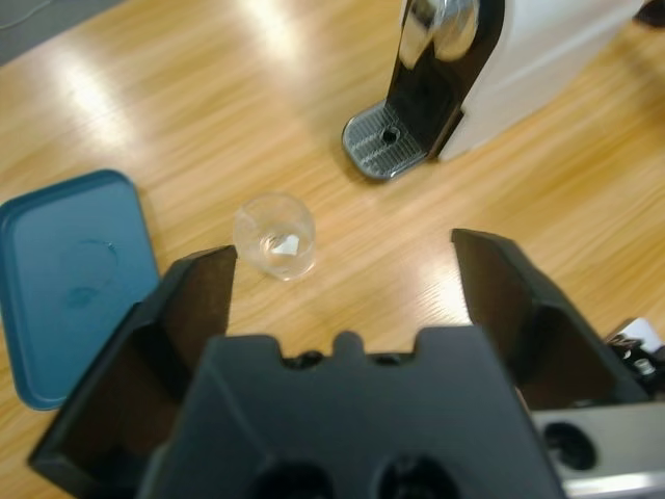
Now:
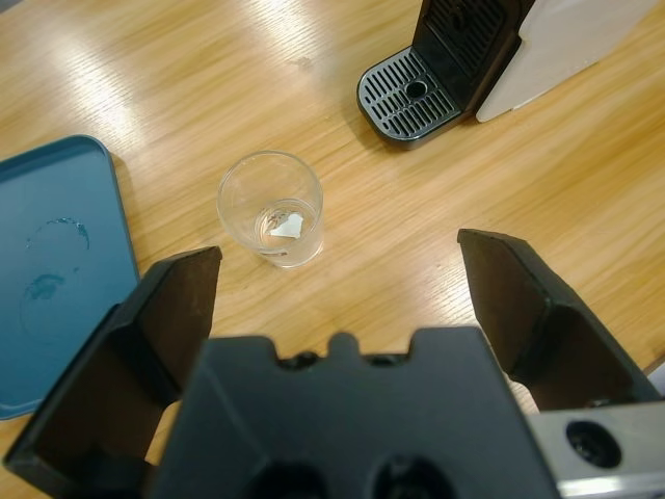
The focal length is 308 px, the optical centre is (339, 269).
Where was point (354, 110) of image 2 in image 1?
[338, 151]
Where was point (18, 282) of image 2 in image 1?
[54, 294]
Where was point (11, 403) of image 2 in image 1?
[50, 396]
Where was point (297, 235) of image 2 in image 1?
[294, 252]
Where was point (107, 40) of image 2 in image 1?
[127, 83]
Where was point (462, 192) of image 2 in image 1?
[429, 217]
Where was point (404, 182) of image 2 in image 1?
[382, 209]
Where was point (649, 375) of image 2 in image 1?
hidden
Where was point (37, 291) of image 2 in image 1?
[72, 302]
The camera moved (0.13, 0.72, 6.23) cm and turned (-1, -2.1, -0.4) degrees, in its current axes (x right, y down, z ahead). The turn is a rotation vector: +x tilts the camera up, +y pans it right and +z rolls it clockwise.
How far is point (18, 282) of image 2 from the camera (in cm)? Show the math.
Match in image 1: (54, 294)
Lens distortion: too large to triangulate
Depth by eye ≈ 27.9 cm
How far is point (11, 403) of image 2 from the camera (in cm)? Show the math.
Match in image 1: (50, 396)
Lens distortion: too large to triangulate
Depth by eye ≈ 26.2 cm
